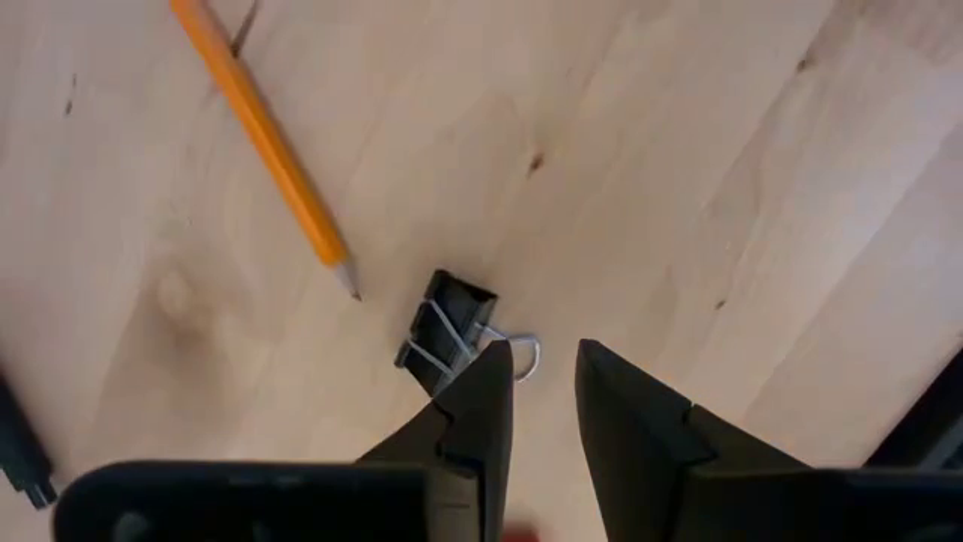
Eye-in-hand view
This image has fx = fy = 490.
Operator: How far are the fingers' ends from the small black clip at [447, 330] (millimetres)? A rough figure will do.
Robot: 42
Operator: How far is the orange pencil at [265, 133] from where the fingertips are (millimetres)? A rough figure will do.
Robot: 94
